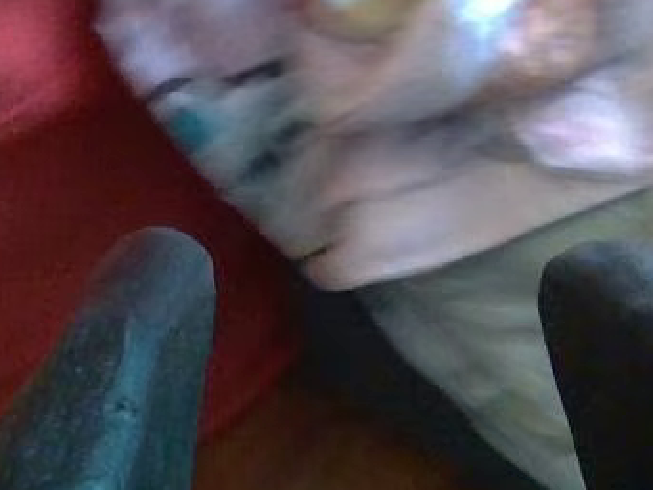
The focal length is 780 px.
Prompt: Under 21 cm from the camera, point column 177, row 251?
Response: yes

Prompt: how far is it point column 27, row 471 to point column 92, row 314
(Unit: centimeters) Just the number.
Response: 2.1

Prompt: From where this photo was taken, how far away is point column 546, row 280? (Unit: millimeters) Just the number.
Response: 104

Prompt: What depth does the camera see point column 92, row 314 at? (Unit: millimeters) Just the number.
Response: 77

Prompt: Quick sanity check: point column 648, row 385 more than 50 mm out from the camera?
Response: yes

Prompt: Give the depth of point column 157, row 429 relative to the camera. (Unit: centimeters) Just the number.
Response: 6.8

